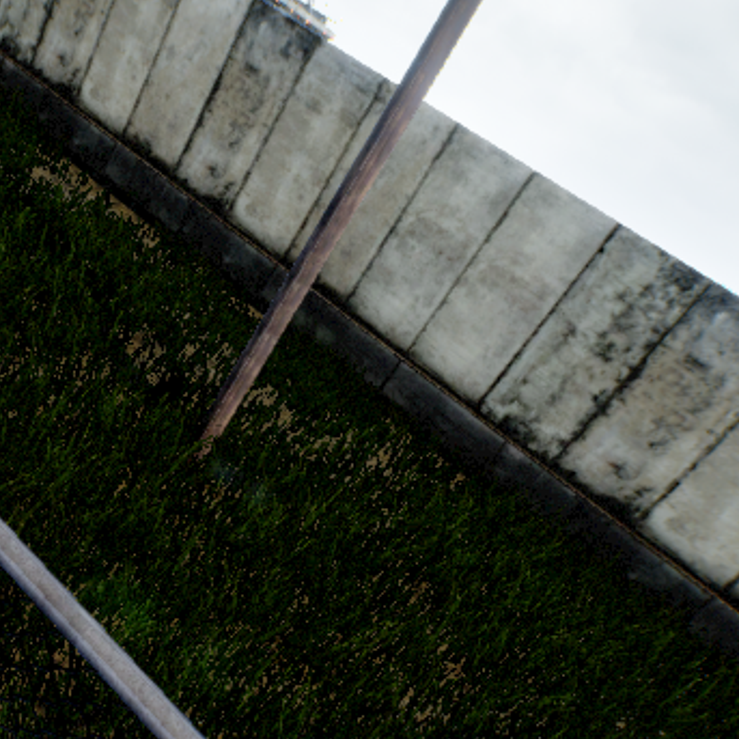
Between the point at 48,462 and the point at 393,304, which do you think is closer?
the point at 48,462

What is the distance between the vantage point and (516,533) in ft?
27.9

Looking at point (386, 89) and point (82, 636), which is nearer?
point (82, 636)

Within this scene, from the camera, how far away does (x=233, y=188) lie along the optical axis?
10.7 meters

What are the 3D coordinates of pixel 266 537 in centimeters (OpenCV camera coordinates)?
(-81, 129, 516)

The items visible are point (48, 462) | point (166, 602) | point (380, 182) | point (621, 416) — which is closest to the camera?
point (166, 602)

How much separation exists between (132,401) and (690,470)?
266 inches

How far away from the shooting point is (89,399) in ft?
19.3

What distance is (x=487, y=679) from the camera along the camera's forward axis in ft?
19.3

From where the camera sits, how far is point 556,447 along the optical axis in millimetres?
9485

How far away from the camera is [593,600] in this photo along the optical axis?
8500mm

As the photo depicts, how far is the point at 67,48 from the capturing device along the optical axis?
37.7ft

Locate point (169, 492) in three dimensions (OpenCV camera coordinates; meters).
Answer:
(-1.69, 1.03, 5.54)

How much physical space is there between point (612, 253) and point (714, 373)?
185 centimetres

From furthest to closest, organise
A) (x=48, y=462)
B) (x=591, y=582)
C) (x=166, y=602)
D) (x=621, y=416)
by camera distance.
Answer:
(x=621, y=416)
(x=591, y=582)
(x=48, y=462)
(x=166, y=602)

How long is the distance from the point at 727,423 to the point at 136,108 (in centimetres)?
974

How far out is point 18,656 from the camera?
3.72 meters

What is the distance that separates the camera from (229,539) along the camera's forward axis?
5.28 meters

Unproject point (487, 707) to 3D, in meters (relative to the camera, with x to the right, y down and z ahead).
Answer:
(0.84, 2.49, 5.13)

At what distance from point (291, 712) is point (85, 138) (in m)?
10.5

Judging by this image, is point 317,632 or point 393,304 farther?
point 393,304

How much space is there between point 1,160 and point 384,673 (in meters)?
8.49

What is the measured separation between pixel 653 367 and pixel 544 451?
1.70 meters
